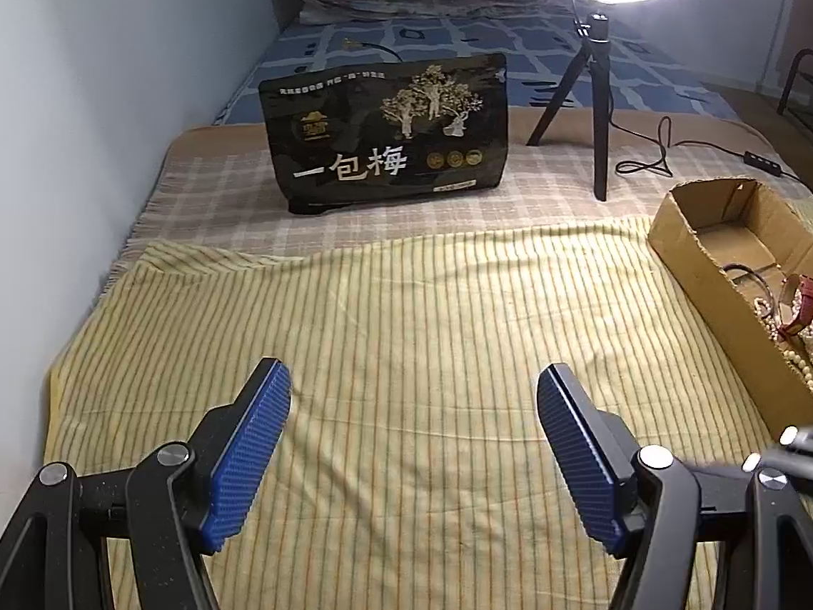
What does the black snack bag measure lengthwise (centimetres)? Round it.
24
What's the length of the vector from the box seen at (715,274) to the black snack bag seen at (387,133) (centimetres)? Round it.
32
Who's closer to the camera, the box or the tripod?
box
